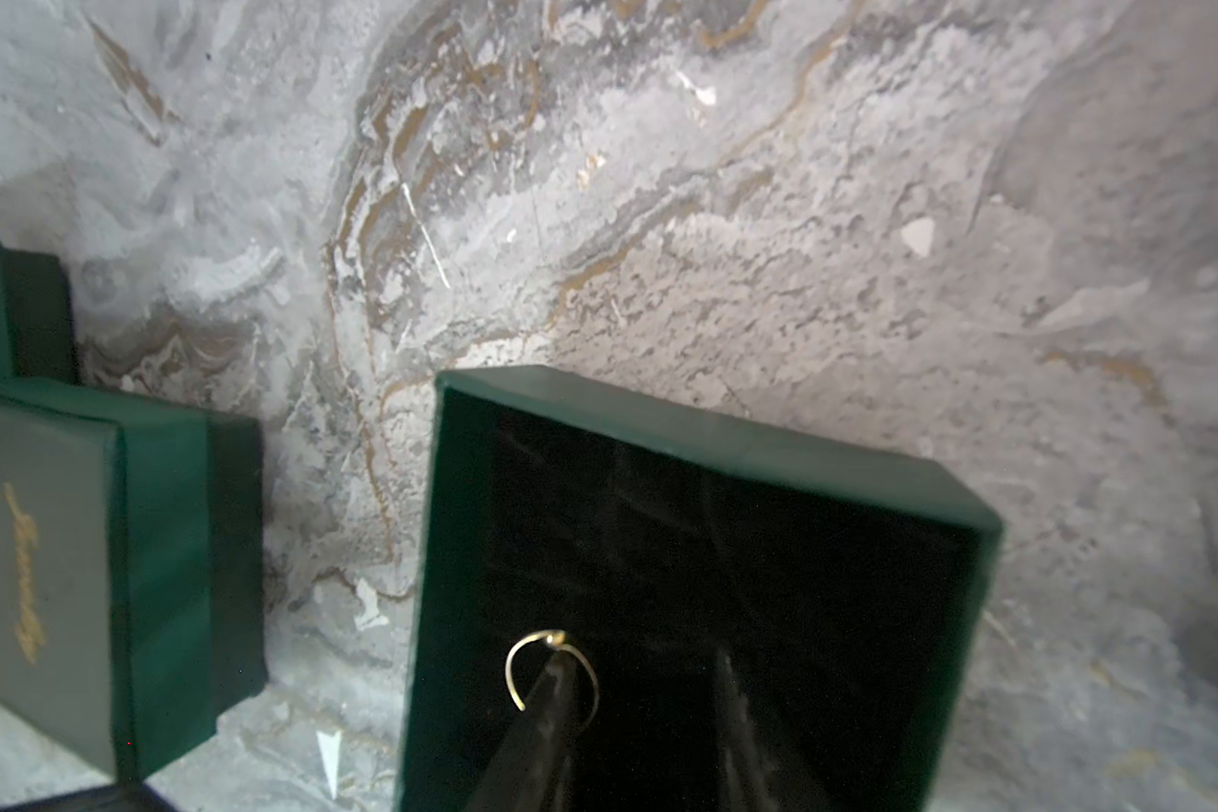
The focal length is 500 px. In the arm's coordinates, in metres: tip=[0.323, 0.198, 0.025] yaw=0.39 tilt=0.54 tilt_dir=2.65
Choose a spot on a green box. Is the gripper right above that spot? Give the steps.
Green box: pixel (112, 617)
Going straight down, the gripper lands at: (677, 645)
Gap right in the image: about -0.129 m
Gap up in the image: about -0.002 m
Image right, in the arm's axes = (cos(yaw), sin(yaw)) = (cos(0.39), sin(0.39)) = (0.925, 0.380)
Image up, in the arm's axes = (-sin(yaw), cos(yaw)) = (-0.380, 0.925)
Move = gap right * image right + gap up * image up = -0.129 * (0.925, 0.380) + (-0.002) * (-0.380, 0.925) = (-0.119, -0.051) m
Goal = tip + move = (0.323, 0.198) + (-0.119, -0.051) = (0.204, 0.147) m
Length of the move = sqrt((-0.119)^2 + (-0.051)^2) = 0.129 m
Lined up (within 0.02 m)? 0.129 >= 0.02, so no
